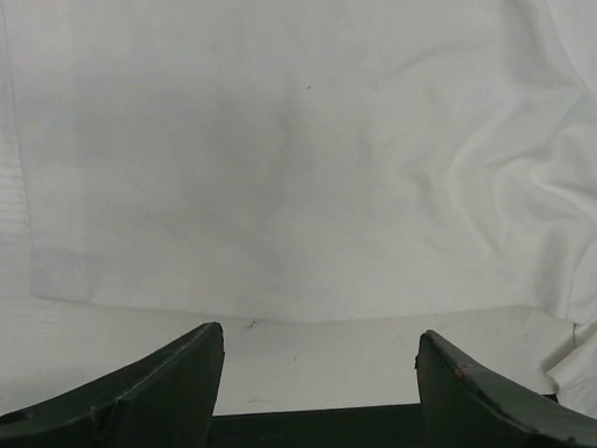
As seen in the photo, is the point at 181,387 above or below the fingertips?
Below.
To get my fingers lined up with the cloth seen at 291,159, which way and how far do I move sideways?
Left: 1.8 centimetres.
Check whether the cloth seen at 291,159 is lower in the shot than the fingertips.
No.
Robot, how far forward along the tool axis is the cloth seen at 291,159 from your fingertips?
11.3 centimetres.
